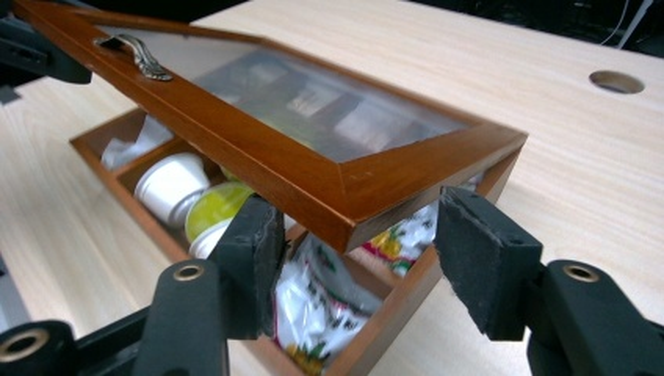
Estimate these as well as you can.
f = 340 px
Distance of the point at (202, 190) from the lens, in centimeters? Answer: 23.1 cm
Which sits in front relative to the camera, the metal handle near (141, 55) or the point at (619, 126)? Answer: the metal handle near (141, 55)
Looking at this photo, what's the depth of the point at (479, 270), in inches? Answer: 3.0 in
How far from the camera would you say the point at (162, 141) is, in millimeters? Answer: 260 mm
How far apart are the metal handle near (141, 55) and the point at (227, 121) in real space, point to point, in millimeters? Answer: 79 mm
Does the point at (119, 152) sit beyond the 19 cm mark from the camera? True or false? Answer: true
